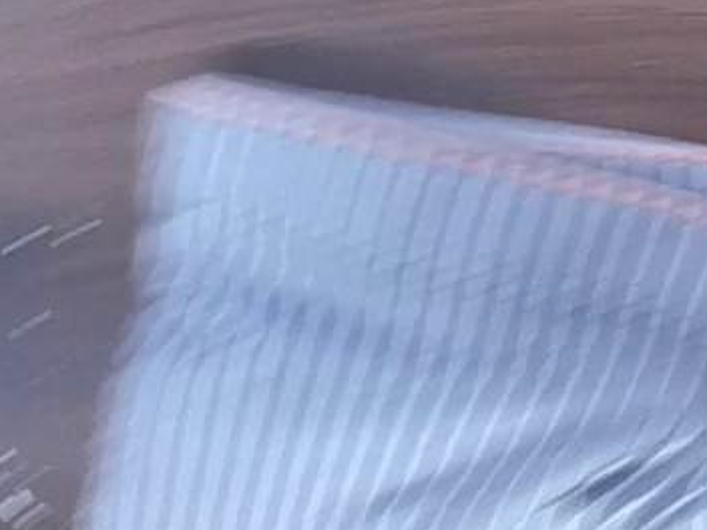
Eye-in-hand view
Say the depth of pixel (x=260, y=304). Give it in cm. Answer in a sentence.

From where the picture was taken, pixel (x=260, y=304) is about 16.9 cm away.

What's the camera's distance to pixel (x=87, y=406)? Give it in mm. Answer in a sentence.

Pixel (x=87, y=406) is at a depth of 193 mm.

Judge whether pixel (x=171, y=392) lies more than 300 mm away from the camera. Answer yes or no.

No.

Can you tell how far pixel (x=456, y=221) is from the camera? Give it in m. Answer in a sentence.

The camera is separated from pixel (x=456, y=221) by 0.148 m.

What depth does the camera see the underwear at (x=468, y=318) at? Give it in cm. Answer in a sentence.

The distance between the lens and the underwear at (x=468, y=318) is 14.7 cm.

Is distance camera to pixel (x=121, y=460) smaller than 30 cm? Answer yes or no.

Yes.

